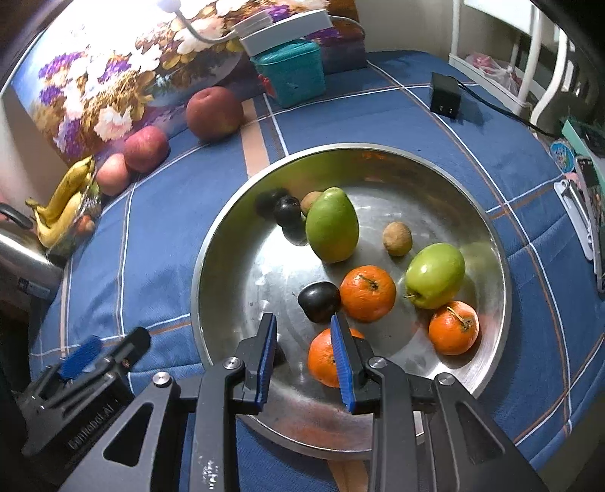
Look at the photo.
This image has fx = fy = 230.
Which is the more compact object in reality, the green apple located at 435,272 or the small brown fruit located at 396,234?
The small brown fruit.
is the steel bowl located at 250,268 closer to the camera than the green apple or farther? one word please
Farther.
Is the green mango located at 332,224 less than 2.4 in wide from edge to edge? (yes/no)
Yes.
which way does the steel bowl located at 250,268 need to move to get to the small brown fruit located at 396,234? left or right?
Right.
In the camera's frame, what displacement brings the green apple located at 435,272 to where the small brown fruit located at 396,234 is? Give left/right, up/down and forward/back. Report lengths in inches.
Left by 0.6 in, up by 1.0 in, forward by 1.2 in.
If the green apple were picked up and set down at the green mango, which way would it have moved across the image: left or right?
Left.
